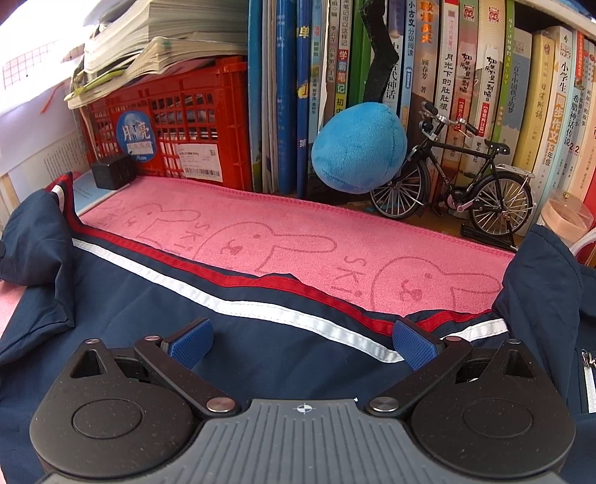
Depth check: is point (393, 415) in front of point (98, 173) from the camera's point of view?
(a) Yes (b) No
a
What's the depth of the blue plush ball located at (358, 149) in this frame?
(a) 13.7 in (b) 7.2 in
b
Does the gap between the lens and the jacket located at (143, 307) exceed 10 in?
(a) No (b) Yes
a
